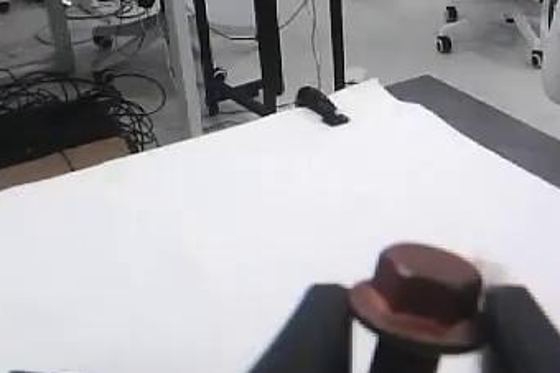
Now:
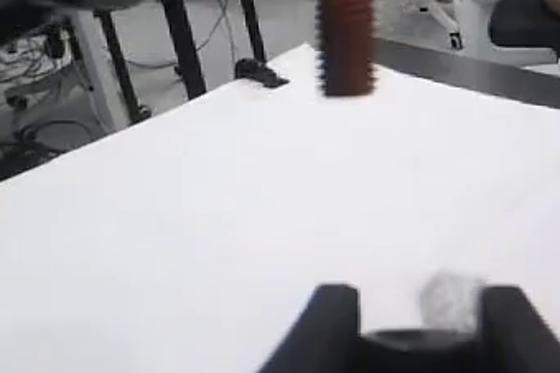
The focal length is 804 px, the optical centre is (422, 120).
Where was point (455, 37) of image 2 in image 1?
[537, 55]
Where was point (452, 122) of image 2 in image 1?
[506, 211]
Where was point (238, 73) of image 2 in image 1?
[300, 100]
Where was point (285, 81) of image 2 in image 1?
[345, 119]
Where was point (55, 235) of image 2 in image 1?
[78, 260]
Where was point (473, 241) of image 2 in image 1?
out of view
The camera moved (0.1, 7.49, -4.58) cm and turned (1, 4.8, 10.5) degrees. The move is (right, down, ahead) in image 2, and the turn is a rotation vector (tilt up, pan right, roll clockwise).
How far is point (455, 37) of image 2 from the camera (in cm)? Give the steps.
In image 1: (537, 55)
Lens distortion: small
Corrected for the turn = (537, 55) rotated by (-1, -4.8, -10.5) degrees = (457, 56)
Disparity in y = 56 - 37 = 19 px
Pixels from centre = 56 - 120 = -64 px
Depth = (focal length * move down - pixels from centre * move ahead) / disparity = (804 * 7.49 - (-64) * (-4.58)) / 19 = (6021.96 - 293.12) / 19 = 5728.84 / 19 = 301.5 cm
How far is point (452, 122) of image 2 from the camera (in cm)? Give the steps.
In image 1: (506, 211)
Lens distortion: small
Corrected for the turn = (506, 211) rotated by (-1, -4.8, -10.5) degrees = (455, 214)
Disparity in y = 214 - 122 = 92 px
Pixels from centre = 214 - 120 = 94 px
Depth = (focal length * move down - pixels from centre * move ahead) / disparity = (804 * 7.49 - 94 * (-4.58)) / 92 = (6021.96 - (-430.52)) / 92 = 6452.48 / 92 = 70.1 cm
